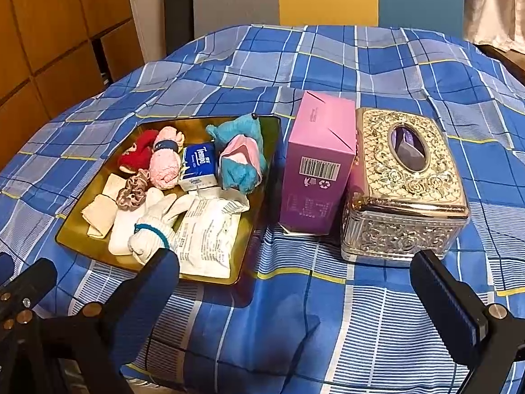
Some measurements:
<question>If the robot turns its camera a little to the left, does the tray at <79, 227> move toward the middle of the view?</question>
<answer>Yes</answer>
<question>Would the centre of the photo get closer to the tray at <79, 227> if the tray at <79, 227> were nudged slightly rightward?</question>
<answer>Yes</answer>
